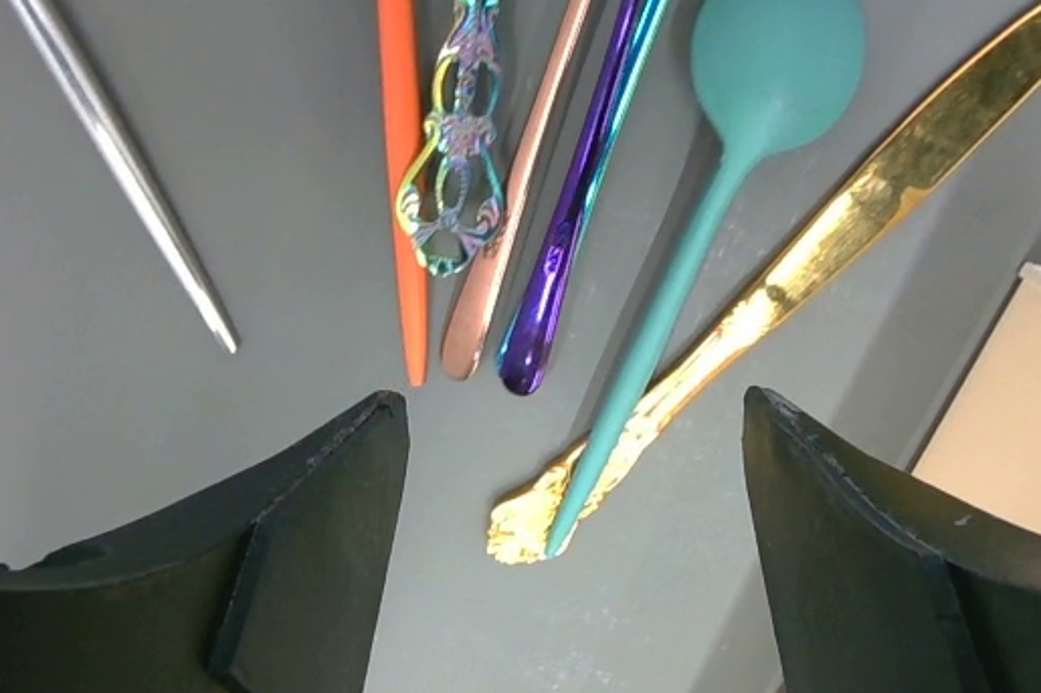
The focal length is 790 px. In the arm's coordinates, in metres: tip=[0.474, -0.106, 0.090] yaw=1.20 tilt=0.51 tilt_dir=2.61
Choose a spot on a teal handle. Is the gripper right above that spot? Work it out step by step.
Teal handle: at (643, 356)
Going straight down, the gripper lands at: (553, 297)
Offset right in the image ≈ 0.024 m
Offset up in the image ≈ -0.017 m
Image right, in the arm's axes = (cos(yaw), sin(yaw)) = (cos(1.20), sin(1.20)) = (0.362, 0.932)
Image up, in the arm's axes = (-sin(yaw), cos(yaw)) = (-0.932, 0.362)
Move = offset right × image right + offset up × image up = 0.024 × (0.362, 0.932) + (-0.017) × (-0.932, 0.362) = (0.025, 0.016) m
Goal = tip + move = (0.474, -0.106) + (0.025, 0.016) = (0.499, -0.090) m
Distance to move = √(0.025² + 0.016²) = 0.030 m
Lined up (within 0.02 m)? 0.030 ≥ 0.02, so no
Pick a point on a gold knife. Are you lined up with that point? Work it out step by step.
Gold knife: at (1003, 73)
Going straight down, the gripper lands at: (553, 297)
Offset right in the image ≈ 0.111 m
Offset up in the image ≈ 0.055 m
Image right, in the arm's axes = (cos(yaw), sin(yaw)) = (cos(1.20), sin(1.20)) = (0.362, 0.932)
Image up, in the arm's axes = (-sin(yaw), cos(yaw)) = (-0.932, 0.362)
Move = offset right × image right + offset up × image up = 0.111 × (0.362, 0.932) + 0.055 × (-0.932, 0.362) = (-0.011, 0.123) m
Goal = tip + move = (0.474, -0.106) + (-0.011, 0.123) = (0.463, 0.017) m
Distance to move = √((-0.011)² + 0.123²) = 0.123 m
Lined up (within 0.02 m)? 0.123 ≥ 0.02, so no
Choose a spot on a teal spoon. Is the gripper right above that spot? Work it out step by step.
Teal spoon: at (779, 43)
Going straight down, the gripper lands at: (553, 297)
Offset right in the image ≈ 0.052 m
Offset up in the image ≈ 0.063 m
Image right, in the arm's axes = (cos(yaw), sin(yaw)) = (cos(1.20), sin(1.20)) = (0.362, 0.932)
Image up, in the arm's axes = (-sin(yaw), cos(yaw)) = (-0.932, 0.362)
Move = offset right × image right + offset up × image up = 0.052 × (0.362, 0.932) + 0.063 × (-0.932, 0.362) = (-0.040, 0.071) m
Goal = tip + move = (0.474, -0.106) + (-0.040, 0.071) = (0.434, -0.035) m
Distance to move = √((-0.040)² + 0.071²) = 0.081 m
Lined up (within 0.02 m)? 0.081 ≥ 0.02, so no
